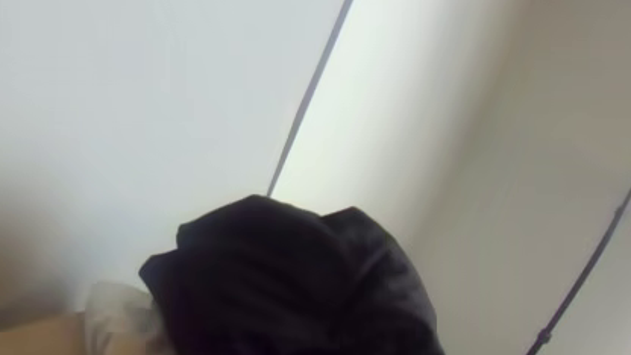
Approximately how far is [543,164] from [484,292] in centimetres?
45.9

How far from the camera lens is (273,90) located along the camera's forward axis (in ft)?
2.720

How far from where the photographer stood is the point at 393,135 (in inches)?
49.08

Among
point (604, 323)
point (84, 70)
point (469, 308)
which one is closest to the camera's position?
point (84, 70)

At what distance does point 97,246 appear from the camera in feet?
2.220

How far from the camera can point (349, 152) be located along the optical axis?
3.689 feet

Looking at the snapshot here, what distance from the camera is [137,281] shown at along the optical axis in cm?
77.4

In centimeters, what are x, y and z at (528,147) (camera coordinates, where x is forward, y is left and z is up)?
(158.1, -68.0, 11.3)

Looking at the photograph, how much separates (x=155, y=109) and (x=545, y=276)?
4.408 ft

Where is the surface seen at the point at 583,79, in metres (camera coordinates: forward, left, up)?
(1.482, -0.841, 0.334)

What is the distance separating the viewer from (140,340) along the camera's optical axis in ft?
1.494

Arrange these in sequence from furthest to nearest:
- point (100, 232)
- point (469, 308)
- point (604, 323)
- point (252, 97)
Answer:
1. point (469, 308)
2. point (604, 323)
3. point (252, 97)
4. point (100, 232)

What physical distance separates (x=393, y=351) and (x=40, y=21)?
469 millimetres

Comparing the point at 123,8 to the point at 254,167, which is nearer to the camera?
the point at 123,8

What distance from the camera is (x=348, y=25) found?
0.902 meters

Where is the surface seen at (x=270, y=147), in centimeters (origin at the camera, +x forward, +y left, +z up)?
(89.3, 7.5, 5.1)

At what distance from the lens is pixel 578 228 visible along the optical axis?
4.866ft

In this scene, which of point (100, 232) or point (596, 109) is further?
point (596, 109)

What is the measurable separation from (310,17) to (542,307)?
1.214 metres

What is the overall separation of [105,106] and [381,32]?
1.920ft

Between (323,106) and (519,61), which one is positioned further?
(519,61)

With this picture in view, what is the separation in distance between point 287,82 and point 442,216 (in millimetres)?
1043

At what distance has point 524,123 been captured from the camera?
1.591m
